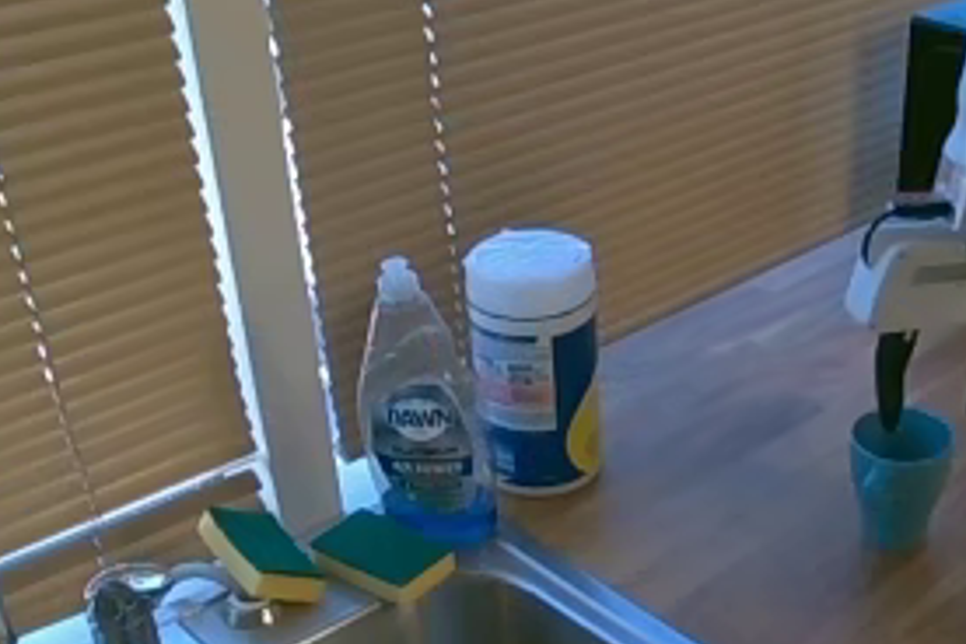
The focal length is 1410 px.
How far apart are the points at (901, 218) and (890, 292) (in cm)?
5.4
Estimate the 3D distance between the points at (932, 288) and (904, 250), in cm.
4.7
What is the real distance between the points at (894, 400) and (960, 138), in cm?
21.0
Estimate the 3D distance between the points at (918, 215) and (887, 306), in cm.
6.9
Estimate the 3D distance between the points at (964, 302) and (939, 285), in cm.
3.1
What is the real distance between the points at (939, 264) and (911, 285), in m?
0.026
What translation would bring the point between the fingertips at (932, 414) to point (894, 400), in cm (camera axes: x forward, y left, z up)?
-4.2, 3.8, 1.1
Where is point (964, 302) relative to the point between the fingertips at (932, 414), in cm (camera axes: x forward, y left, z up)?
-7.9, -0.8, 8.4
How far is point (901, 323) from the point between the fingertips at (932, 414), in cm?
12.2
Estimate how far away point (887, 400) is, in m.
1.093
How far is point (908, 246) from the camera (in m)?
0.999
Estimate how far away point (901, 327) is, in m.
1.038
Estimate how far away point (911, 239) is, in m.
1.000
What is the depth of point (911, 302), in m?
1.028
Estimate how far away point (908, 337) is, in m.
1.055
